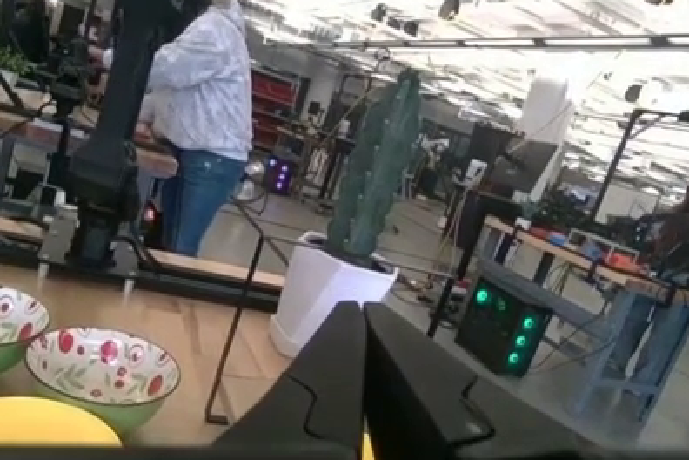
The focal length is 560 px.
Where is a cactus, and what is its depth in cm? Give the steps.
Location: (390, 131)
Endpoints: (341, 257), (413, 72)
Size in pixels = √((413 - 341)² + (257 - 72)²) = 199 px
Real size ≈ 22.2 cm
Depth = focal length × real size / size in pixels = 560 × 22.2 / 199 = 62.5 cm
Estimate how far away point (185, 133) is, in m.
1.837
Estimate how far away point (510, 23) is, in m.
4.293
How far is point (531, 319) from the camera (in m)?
2.977
